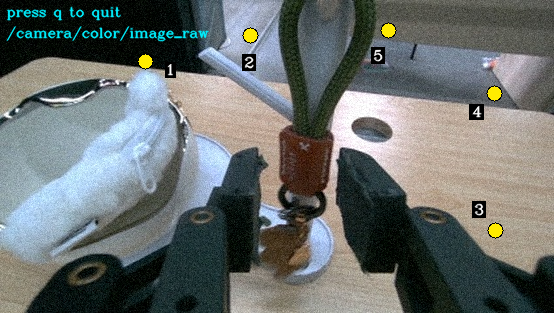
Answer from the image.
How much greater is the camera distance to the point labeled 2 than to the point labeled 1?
0.88 m
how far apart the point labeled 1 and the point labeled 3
1.37 m
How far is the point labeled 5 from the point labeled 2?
1.13 m
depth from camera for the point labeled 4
1.61 m
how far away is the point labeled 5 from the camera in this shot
1.33 m
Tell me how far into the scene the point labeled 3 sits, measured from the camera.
0.25 m
